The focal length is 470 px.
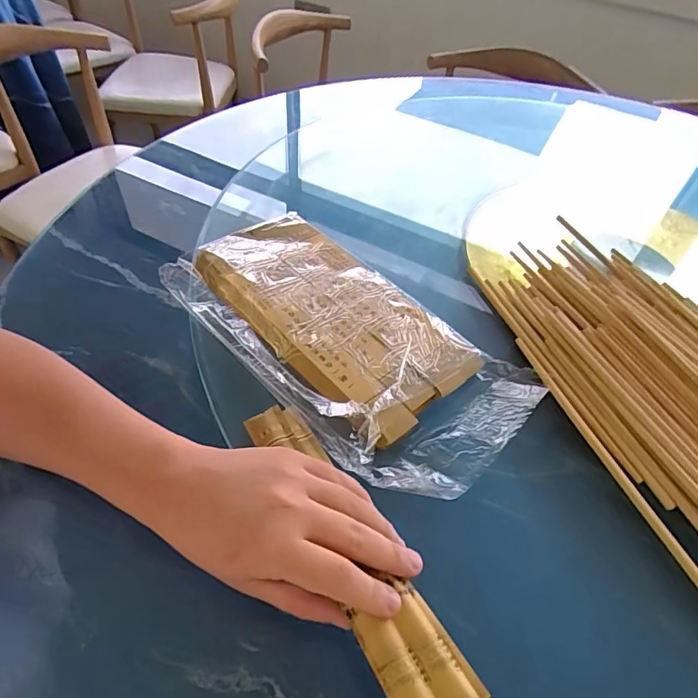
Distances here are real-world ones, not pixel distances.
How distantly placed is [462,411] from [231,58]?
173.2 cm

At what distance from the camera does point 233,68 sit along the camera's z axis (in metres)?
1.702

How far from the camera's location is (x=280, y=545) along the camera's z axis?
0.255 m

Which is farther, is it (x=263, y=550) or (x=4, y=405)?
(x=4, y=405)

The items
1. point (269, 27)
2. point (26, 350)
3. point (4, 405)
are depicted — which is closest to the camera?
point (4, 405)

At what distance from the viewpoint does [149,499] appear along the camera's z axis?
0.291m

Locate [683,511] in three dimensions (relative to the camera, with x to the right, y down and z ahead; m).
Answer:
(0.243, 0.118, 0.343)

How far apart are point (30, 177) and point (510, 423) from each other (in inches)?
52.54

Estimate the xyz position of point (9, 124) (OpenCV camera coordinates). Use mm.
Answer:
(-898, -595, 1250)

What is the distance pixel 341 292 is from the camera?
1.449 ft

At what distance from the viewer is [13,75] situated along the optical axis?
136.1 cm

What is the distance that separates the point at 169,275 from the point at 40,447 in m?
0.194

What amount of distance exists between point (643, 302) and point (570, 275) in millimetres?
73

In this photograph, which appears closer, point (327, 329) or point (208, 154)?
point (327, 329)

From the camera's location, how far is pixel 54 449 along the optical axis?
311 millimetres

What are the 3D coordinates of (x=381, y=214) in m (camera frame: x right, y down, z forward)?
(0.148, -0.610, 2.137)

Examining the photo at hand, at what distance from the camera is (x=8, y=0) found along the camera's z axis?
1.473 m

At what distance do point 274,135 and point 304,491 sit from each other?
227.1cm

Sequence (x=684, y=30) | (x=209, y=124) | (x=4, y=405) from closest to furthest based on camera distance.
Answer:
(x=4, y=405)
(x=684, y=30)
(x=209, y=124)

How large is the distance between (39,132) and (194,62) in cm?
55.1

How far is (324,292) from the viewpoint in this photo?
1.449 feet

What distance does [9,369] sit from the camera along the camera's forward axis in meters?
0.337

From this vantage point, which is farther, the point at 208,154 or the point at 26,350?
the point at 208,154
